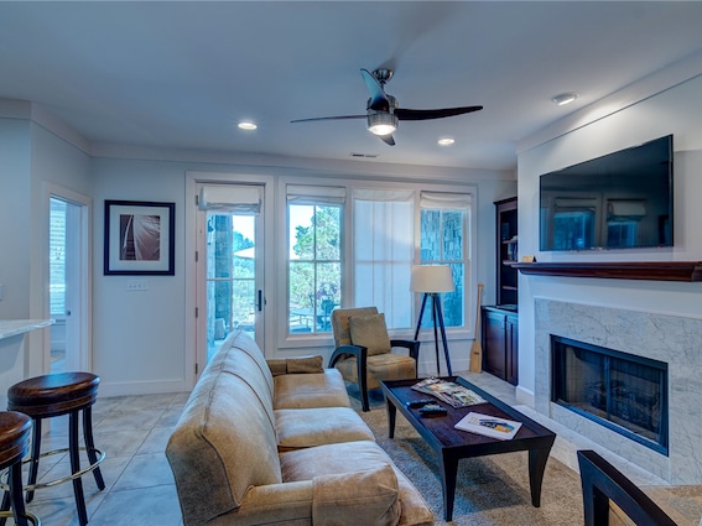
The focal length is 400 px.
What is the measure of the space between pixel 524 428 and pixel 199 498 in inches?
68.6

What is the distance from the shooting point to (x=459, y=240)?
503cm

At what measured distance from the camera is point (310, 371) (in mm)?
3306

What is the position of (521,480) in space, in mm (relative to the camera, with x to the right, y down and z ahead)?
(1066, 1357, 2432)

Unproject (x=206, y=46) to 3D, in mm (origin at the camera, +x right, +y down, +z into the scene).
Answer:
(-791, -1187, 2200)

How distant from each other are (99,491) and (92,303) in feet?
7.16

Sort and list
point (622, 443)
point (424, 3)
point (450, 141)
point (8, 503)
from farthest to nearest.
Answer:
point (450, 141), point (622, 443), point (8, 503), point (424, 3)

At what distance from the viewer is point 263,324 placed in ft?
14.6

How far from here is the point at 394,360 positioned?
12.6 feet

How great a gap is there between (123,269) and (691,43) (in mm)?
4813

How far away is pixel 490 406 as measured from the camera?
2573 mm

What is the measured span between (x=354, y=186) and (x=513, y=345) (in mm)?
2551

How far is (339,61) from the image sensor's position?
91.6 inches

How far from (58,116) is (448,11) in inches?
126

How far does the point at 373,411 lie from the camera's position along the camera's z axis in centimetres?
363

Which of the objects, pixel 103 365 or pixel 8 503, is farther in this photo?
pixel 103 365

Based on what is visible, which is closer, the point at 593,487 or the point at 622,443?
the point at 593,487

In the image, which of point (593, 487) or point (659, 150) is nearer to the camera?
point (593, 487)

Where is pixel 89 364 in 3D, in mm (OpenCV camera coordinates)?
(-2579, 1006, 4009)

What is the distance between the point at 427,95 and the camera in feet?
9.24

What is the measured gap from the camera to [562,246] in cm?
316

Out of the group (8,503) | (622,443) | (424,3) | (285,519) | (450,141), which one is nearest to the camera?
(285,519)

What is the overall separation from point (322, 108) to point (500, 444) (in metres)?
2.57
